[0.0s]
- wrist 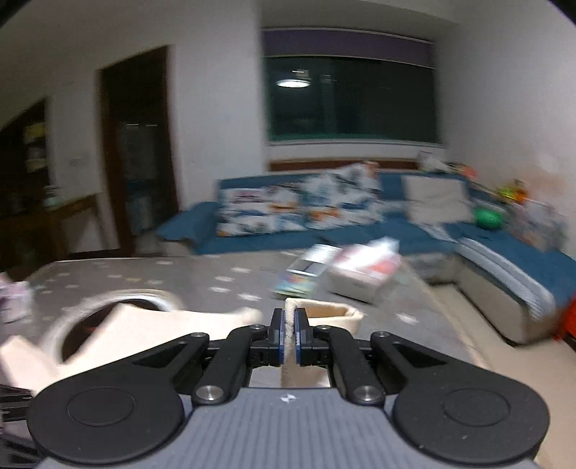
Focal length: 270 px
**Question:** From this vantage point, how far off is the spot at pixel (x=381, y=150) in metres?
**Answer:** 2.61 m.

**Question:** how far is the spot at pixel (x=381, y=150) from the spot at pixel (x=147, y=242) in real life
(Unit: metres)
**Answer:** 2.93 m.

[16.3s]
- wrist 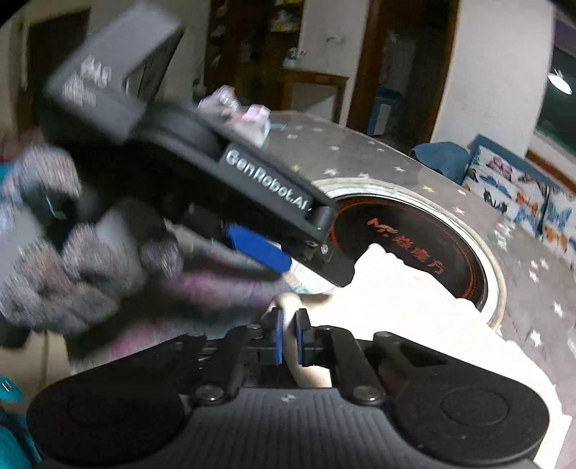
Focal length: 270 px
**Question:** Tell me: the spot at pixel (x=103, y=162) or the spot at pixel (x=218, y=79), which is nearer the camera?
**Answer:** The spot at pixel (x=103, y=162).

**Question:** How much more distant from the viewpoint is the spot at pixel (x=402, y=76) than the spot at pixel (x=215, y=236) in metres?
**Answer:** 2.92 m.

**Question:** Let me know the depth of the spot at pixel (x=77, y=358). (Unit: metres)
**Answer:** 0.14 m.

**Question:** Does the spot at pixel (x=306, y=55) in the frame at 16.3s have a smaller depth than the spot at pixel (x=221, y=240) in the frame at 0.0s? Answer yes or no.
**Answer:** No.

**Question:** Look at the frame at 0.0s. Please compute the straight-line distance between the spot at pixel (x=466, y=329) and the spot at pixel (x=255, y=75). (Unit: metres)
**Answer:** 2.44 m.

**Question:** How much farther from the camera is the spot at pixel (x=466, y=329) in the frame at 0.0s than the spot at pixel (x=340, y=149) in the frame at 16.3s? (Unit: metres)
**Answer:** 0.70 m.

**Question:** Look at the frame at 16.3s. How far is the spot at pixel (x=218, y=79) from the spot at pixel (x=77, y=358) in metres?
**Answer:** 4.64 m.

